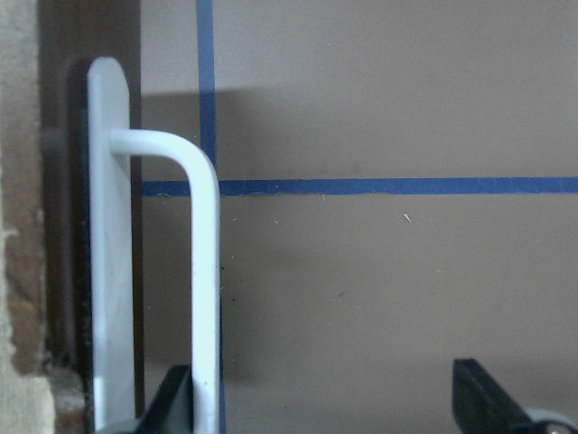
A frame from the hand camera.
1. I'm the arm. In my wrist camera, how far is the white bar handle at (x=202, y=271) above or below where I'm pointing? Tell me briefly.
Approximately 4.2 cm up.
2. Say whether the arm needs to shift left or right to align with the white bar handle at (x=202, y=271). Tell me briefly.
For the white bar handle at (x=202, y=271), it's left.
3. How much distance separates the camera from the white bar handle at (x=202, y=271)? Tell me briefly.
Close to 13.9 cm.
